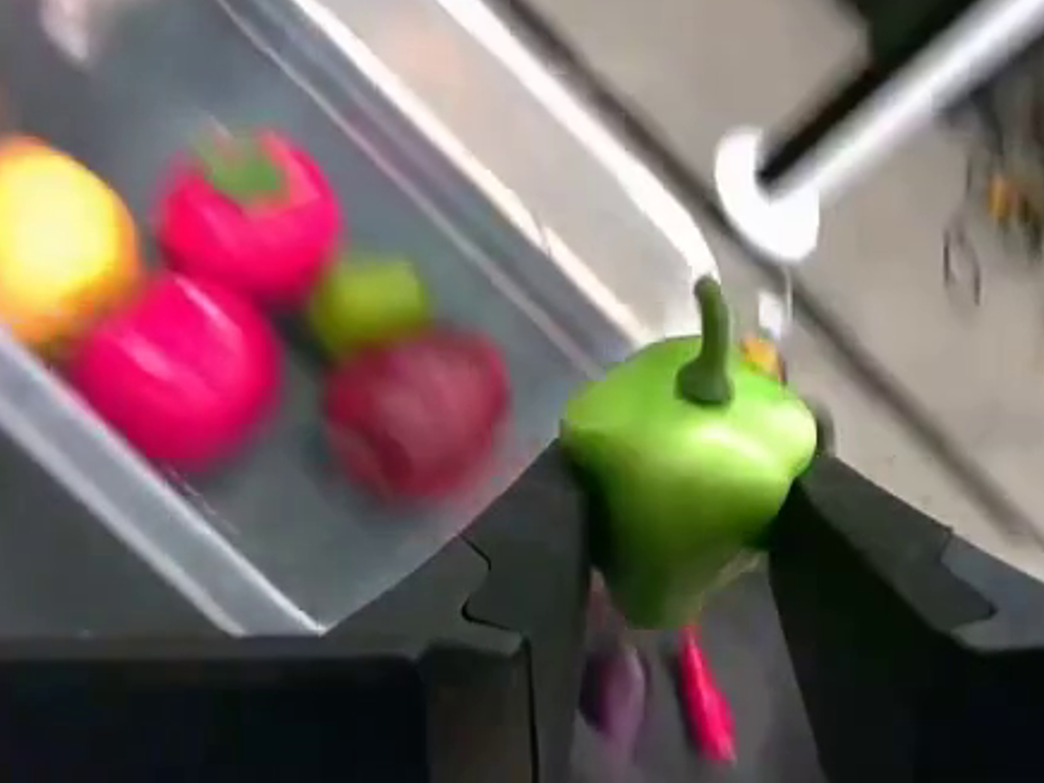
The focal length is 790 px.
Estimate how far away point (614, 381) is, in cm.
10.1
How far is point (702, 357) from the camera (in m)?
0.097
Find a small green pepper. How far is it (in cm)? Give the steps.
Pixel: (683, 453)
Edge pixels: (604, 377), (762, 548)
Size in pixels = √((762 - 604)² + (548 - 377)²) = 233 px
Real size ≈ 2.9 cm
Distance = focal length · real size / size in pixels = 790 · 2.9 / 233 = 9.8 cm
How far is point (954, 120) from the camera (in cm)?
255.6
